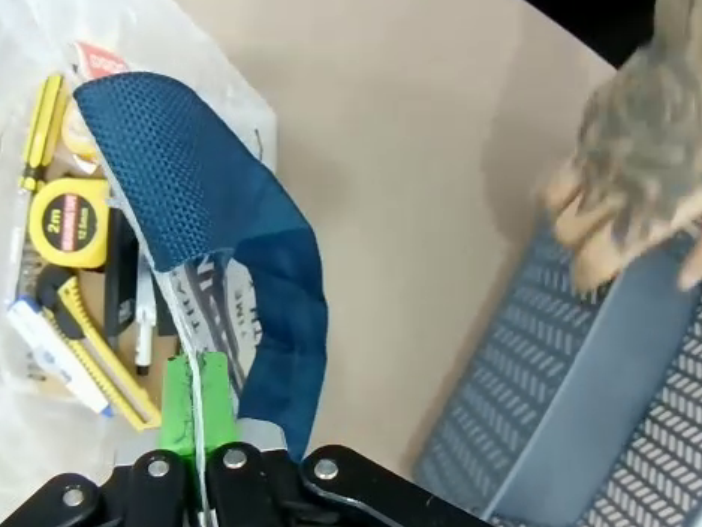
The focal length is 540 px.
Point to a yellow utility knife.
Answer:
(98, 352)

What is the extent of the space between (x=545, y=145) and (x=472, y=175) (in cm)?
6.1

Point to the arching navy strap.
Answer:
[238,241]

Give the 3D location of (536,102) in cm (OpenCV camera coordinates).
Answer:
(13.8, -12.1, 37.9)

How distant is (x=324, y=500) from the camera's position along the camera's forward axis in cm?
9.5

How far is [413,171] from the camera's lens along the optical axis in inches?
15.31

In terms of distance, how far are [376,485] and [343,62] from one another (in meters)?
0.354

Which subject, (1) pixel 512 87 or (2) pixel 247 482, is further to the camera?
(1) pixel 512 87

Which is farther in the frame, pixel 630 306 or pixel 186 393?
pixel 630 306

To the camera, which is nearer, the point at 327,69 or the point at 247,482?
the point at 247,482

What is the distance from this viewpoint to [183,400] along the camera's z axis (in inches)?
4.81

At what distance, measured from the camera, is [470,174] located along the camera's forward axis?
38.5 cm

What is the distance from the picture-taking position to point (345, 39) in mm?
391

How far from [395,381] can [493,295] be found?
0.095 meters

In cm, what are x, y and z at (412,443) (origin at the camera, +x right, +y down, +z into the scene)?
(4.7, 13.6, 39.4)

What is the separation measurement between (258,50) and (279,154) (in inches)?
3.44

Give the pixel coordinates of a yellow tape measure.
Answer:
(68, 214)

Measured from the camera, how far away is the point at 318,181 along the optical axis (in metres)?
0.396

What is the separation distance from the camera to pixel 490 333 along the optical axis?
388 mm

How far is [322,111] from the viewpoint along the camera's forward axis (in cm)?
39.4
